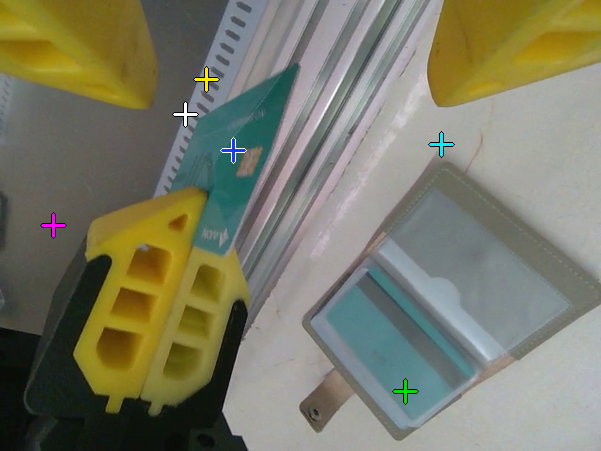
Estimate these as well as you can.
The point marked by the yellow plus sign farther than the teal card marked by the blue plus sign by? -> Approximately 8.3 inches
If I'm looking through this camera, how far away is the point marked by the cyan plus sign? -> Approximately 8.7 inches
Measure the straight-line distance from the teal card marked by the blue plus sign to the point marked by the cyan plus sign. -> Approximately 6.1 inches
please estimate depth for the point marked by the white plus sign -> Approximately 13.3 inches
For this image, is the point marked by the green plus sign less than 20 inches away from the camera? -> Yes
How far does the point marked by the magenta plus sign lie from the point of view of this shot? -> Approximately 19.2 inches
